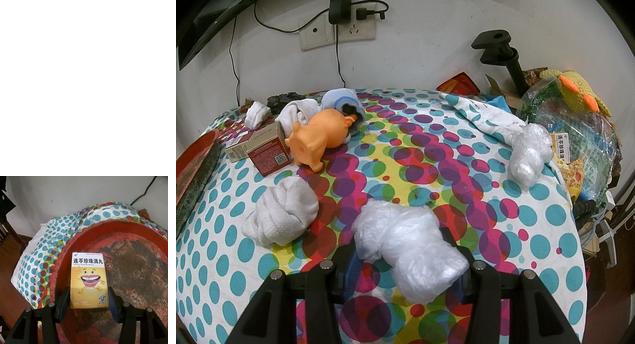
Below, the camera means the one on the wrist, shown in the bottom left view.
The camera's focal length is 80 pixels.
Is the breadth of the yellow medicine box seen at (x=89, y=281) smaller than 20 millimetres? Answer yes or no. no
